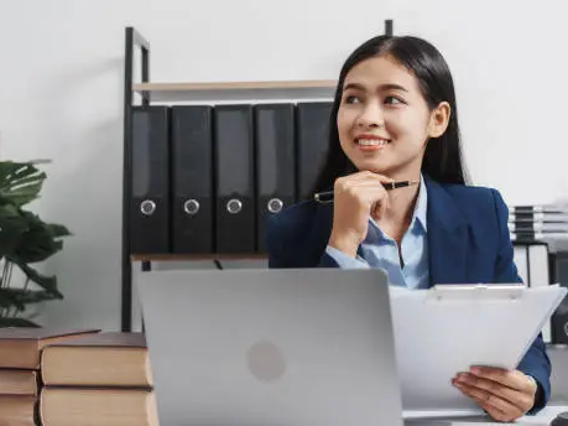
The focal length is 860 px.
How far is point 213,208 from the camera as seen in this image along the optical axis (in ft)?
7.53

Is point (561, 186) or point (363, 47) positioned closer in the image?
point (363, 47)

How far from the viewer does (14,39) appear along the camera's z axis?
2.69 m

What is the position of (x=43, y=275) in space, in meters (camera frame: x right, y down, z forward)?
(-0.72, 0.19, 2.60)

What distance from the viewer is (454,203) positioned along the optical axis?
1.42 m

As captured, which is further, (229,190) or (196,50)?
(196,50)

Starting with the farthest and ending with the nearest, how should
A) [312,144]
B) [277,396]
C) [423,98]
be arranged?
[312,144] → [423,98] → [277,396]

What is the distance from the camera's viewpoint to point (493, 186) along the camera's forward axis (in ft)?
8.61

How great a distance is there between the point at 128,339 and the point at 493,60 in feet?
5.88

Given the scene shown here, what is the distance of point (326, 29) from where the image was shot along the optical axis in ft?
8.70

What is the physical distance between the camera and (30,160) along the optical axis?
2671mm

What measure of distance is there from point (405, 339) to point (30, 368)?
0.54 metres

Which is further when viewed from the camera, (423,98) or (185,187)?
(185,187)

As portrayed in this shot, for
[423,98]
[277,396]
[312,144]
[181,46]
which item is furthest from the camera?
[181,46]

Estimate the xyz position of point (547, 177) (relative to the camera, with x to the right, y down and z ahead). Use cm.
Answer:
(79, -11, 262)

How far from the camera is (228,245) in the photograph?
2.28m

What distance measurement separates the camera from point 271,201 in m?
2.27

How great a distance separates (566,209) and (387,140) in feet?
4.33

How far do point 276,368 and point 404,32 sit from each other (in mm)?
1990

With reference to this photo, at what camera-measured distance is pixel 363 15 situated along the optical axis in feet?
8.69

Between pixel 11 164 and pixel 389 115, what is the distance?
1359 mm

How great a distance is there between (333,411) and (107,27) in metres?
2.10

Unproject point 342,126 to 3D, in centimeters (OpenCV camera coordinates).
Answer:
(9, -13, 127)
